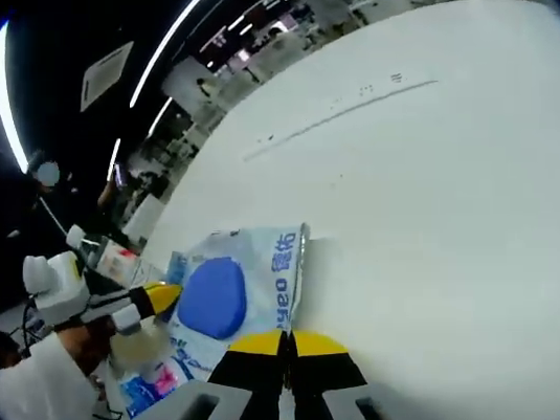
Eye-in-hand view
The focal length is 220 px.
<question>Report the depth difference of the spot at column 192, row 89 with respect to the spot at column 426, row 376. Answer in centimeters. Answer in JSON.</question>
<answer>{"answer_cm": 417.7}</answer>
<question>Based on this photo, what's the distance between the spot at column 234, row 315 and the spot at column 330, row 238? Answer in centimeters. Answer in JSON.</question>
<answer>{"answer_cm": 8.7}</answer>
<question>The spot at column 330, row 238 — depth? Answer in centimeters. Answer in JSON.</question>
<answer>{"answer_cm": 14.5}</answer>
